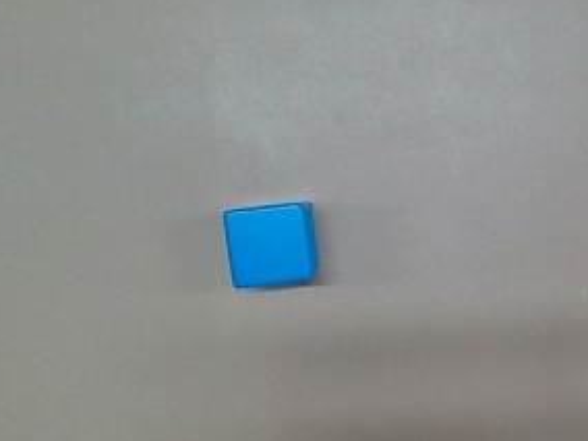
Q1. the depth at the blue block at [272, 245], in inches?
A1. 20.5 inches

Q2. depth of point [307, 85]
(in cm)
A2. 55.3 centimeters

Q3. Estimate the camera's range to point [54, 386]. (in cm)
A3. 59.2 centimeters

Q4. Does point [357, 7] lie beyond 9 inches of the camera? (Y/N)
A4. Y

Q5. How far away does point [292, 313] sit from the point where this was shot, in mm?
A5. 562 millimeters

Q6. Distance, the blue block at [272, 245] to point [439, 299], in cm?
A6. 12.2 centimeters

